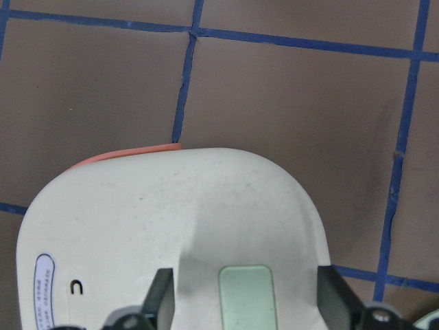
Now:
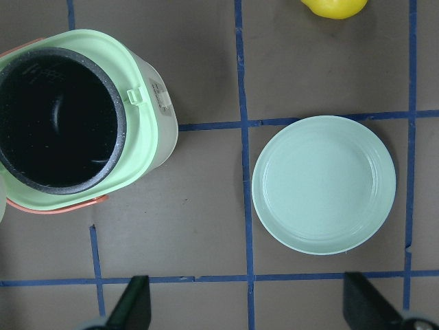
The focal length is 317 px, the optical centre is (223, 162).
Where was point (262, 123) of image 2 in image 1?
[407, 283]
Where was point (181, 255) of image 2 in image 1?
out of view
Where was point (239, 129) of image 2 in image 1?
[372, 283]
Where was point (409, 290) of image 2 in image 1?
out of view
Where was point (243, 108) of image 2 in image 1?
[383, 257]
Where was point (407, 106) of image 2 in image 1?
out of view
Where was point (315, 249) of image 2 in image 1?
out of view
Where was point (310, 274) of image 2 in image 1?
out of view
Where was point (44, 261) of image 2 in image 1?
out of view
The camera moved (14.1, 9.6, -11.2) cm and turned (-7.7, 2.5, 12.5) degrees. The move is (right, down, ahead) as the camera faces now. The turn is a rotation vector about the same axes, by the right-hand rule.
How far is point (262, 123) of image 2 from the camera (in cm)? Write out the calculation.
In image 1: (407, 283)
Lens distortion: small
Without the rotation = (407, 283) rotated by (7.7, -2.5, -12.5) degrees = (399, 196)
Parallax in x = 399 - 262 = 137 px
Pixels from centre = 399 - 223 = 176 px
Depth = (focal length * move right - pixels from centre * move ahead) / parallax = (317 * 14.1 - 176 * (-11.2)) / 137 = (4469.7 - (-1971.2)) / 137 = 6440.9 / 137 = 47.0 cm
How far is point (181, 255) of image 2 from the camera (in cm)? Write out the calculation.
In image 1: out of view, so can't triangulate
Depth: about 50.4 cm
